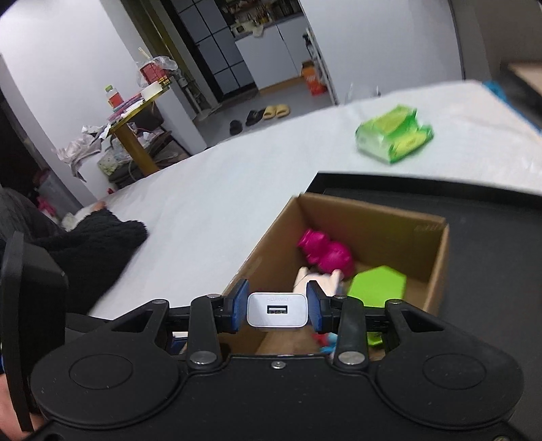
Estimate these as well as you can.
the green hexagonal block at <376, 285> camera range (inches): 7.6
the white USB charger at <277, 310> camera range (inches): 4.7
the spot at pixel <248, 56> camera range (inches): 87.6
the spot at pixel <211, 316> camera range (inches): 3.1
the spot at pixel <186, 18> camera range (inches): 87.4
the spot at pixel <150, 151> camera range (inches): 53.2
